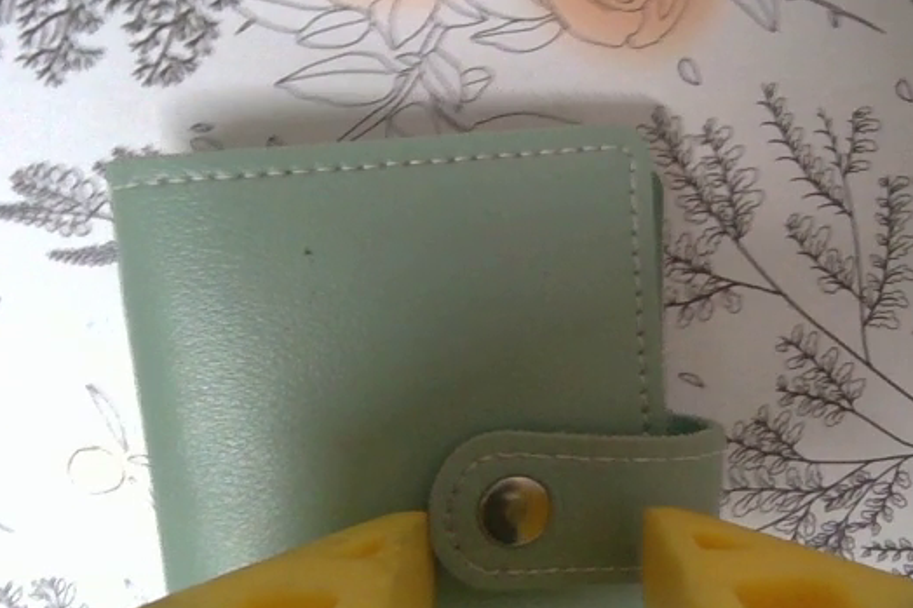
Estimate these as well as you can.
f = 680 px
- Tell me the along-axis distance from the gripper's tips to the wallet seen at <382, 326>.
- approx. 1.0 cm
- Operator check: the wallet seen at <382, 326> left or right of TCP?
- left
